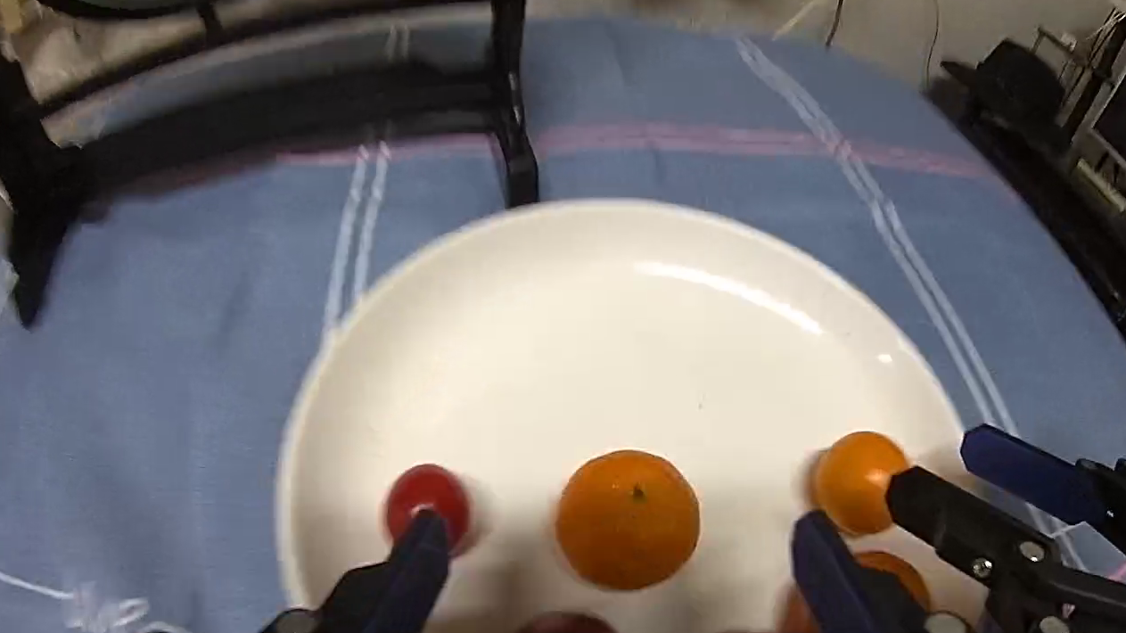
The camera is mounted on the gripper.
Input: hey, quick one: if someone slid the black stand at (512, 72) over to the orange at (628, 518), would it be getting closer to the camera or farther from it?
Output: Closer.
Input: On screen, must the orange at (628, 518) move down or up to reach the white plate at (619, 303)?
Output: Up.
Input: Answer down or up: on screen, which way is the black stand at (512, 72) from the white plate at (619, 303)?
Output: Up.
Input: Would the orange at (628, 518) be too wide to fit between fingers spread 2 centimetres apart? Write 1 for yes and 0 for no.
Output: 1
